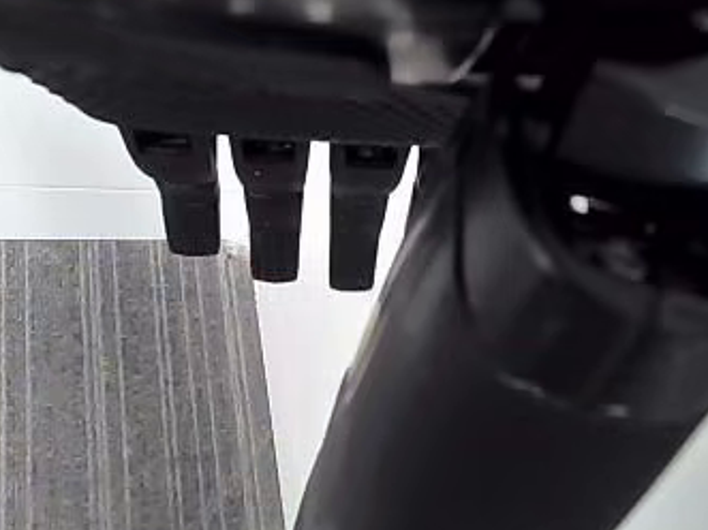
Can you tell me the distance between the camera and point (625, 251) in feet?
0.181

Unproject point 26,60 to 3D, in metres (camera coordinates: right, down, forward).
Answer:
(-0.032, -0.020, 0.065)

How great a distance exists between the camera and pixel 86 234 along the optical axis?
0.693 meters

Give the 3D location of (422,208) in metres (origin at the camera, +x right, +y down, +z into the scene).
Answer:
(0.007, -0.006, 0.066)

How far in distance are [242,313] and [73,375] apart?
18.1cm

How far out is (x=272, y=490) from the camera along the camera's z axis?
0.640m

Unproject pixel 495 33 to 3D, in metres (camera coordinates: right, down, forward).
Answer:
(0.012, -0.020, 0.057)

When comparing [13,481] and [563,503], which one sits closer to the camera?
[563,503]

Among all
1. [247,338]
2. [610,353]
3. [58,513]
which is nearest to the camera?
[610,353]

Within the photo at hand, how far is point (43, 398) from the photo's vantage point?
621mm

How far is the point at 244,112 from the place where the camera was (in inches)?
3.05

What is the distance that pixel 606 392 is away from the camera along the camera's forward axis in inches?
2.23

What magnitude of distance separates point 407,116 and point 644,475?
0.045m

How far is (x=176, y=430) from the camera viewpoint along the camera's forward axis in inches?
25.20

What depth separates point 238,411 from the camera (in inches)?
26.20

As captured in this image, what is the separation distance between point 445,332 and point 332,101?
0.029 meters

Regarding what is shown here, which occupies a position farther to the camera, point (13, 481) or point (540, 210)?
point (13, 481)

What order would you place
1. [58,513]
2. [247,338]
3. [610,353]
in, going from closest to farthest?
1. [610,353]
2. [58,513]
3. [247,338]

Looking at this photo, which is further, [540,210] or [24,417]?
[24,417]

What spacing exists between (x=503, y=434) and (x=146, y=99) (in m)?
0.054

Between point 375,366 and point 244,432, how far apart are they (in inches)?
24.46

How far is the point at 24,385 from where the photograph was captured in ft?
2.040
